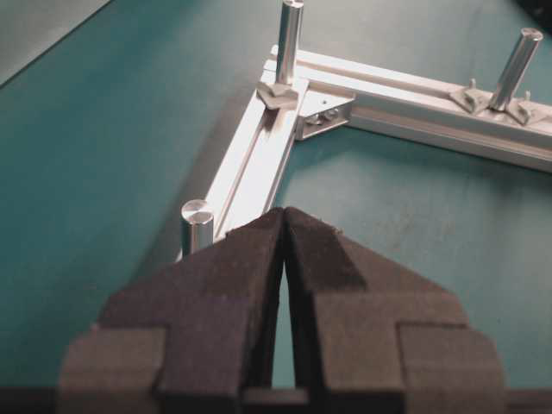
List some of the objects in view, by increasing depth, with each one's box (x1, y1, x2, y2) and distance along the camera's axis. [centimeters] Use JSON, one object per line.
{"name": "silver metal cylinder", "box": [181, 199, 214, 256], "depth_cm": 18.8}
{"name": "silver metal cylinder", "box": [489, 28, 543, 111], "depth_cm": 30.9}
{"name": "silver metal cylinder", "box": [276, 0, 304, 85], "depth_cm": 31.1}
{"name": "metal clamp piece", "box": [256, 81, 298, 110], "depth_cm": 32.7}
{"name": "metal clamp piece", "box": [506, 91, 548, 126], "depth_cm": 33.8}
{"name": "metal corner bracket", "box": [205, 0, 552, 242], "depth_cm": 33.8}
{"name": "metal clamp piece", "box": [449, 78, 489, 115], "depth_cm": 33.9}

